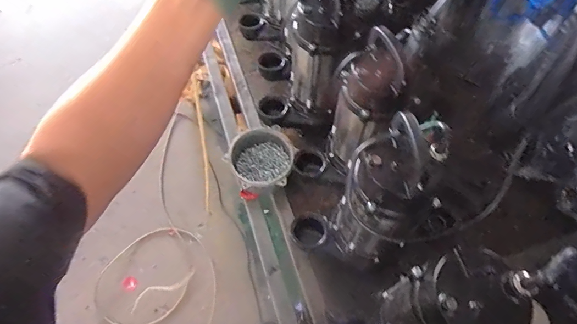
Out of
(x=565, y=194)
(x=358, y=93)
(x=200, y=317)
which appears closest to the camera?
(x=358, y=93)

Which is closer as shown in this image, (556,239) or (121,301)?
(556,239)

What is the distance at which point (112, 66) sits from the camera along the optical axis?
1.189 ft

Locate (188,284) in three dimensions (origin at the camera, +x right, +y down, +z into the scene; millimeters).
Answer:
(-448, 551, 1601)

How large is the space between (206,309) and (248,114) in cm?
97.5

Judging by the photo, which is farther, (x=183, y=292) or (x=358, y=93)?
(x=183, y=292)

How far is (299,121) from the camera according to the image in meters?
0.88

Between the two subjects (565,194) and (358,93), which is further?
(565,194)

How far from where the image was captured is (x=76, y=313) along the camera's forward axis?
155.1cm

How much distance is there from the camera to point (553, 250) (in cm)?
84.3

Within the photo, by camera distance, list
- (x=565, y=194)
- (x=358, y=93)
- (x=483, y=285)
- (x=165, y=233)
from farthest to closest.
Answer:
(x=165, y=233) → (x=565, y=194) → (x=358, y=93) → (x=483, y=285)

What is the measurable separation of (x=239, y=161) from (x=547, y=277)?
0.65m

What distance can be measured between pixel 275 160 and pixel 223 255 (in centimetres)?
94.0

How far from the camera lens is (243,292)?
4.996 ft

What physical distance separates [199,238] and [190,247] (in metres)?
0.06

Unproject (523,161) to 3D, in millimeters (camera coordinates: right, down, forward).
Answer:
(572, -2, 866)

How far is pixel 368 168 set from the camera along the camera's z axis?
1.616 feet

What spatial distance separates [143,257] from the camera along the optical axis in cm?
164.7

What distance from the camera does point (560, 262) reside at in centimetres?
36.6

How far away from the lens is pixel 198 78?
6.064 ft

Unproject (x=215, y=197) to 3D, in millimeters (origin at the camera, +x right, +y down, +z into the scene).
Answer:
(-351, 169, 1706)

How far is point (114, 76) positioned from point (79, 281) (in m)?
1.55

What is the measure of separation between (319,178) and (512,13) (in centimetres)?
62.6
